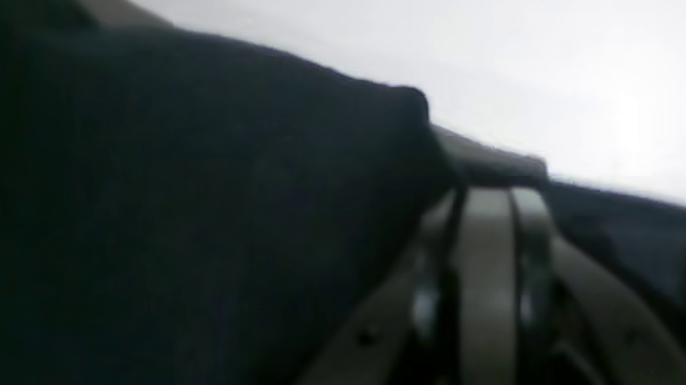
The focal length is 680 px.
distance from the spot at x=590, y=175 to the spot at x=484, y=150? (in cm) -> roughly 2.6 centimetres
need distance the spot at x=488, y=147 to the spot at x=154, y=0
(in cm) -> roughly 10.6 centimetres
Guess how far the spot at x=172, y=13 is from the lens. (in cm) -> roughly 20.9 centimetres
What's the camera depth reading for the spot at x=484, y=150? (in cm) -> roughly 16.5 centimetres
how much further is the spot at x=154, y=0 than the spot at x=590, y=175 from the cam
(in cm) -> roughly 5.9 centimetres
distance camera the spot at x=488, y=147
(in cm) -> roughly 16.4 centimetres
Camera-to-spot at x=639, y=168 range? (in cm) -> roughly 14.7 centimetres
